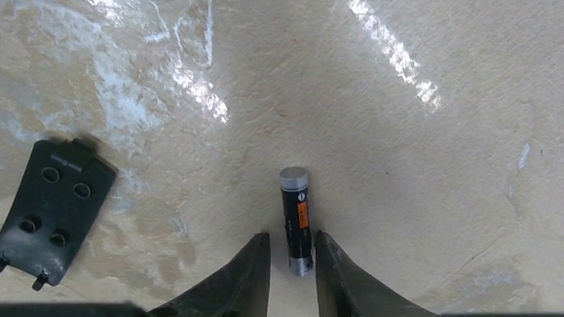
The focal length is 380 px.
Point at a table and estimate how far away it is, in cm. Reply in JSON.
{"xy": [442, 101], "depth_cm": 12.5}
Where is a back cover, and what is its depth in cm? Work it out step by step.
Pixel: (53, 209)
Endpoints: (17, 194), (90, 225)
Size in pixels = √((90 - 17)² + (225 - 194)²) = 79 px
True size ≈ 2.7 cm
Distance = focal length × true size / size in pixels = 380 × 2.7 / 79 = 13.0 cm
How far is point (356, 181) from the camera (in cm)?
13.9
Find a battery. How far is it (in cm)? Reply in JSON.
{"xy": [296, 219], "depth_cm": 13.8}
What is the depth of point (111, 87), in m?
0.121
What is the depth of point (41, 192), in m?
0.136
